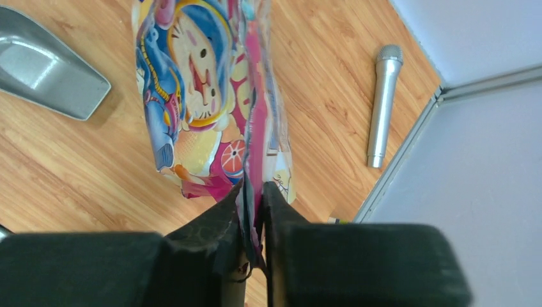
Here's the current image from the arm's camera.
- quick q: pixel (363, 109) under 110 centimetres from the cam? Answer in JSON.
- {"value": true}
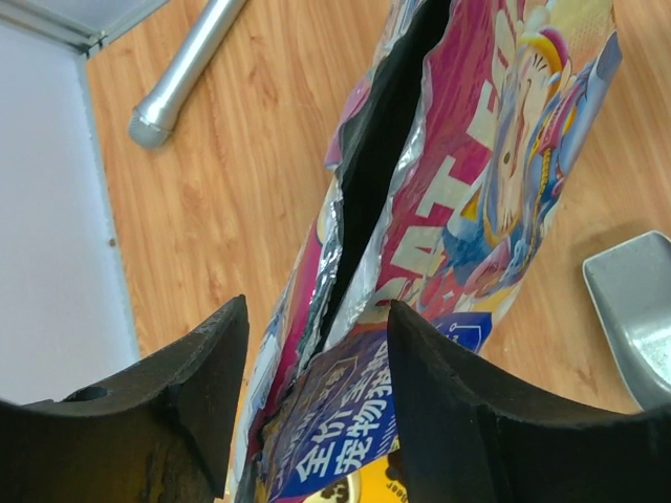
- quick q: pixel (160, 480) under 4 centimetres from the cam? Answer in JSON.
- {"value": false}
